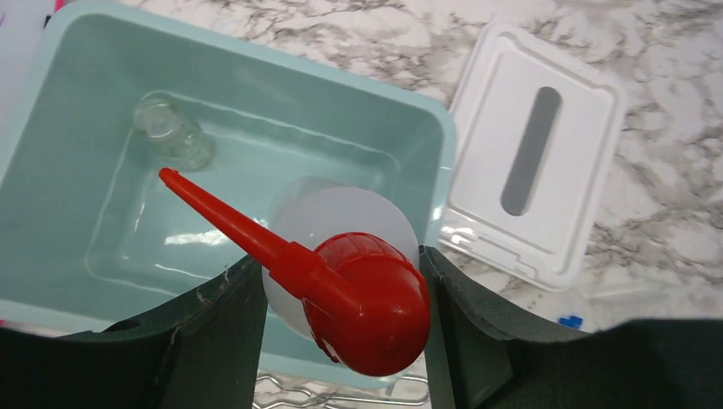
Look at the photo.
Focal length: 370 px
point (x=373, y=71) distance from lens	431 millimetres
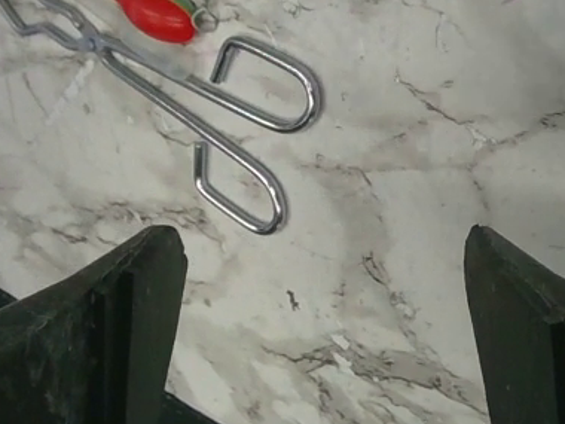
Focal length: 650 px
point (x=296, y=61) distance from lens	232 millimetres
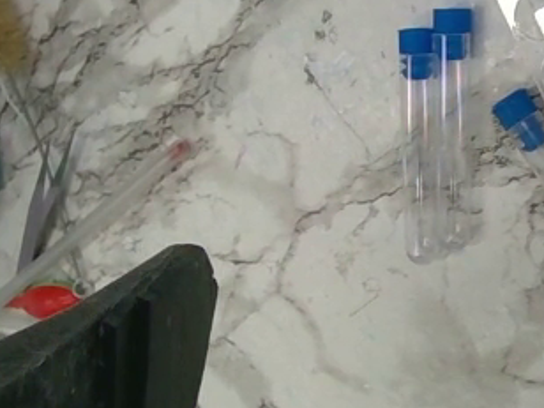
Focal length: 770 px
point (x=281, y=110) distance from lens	305 millimetres
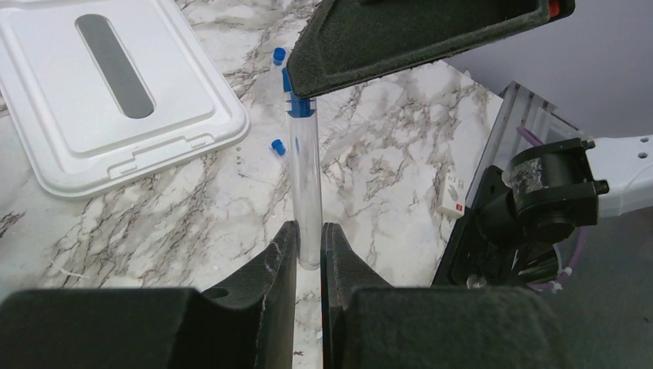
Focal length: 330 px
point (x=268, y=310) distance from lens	65 millimetres
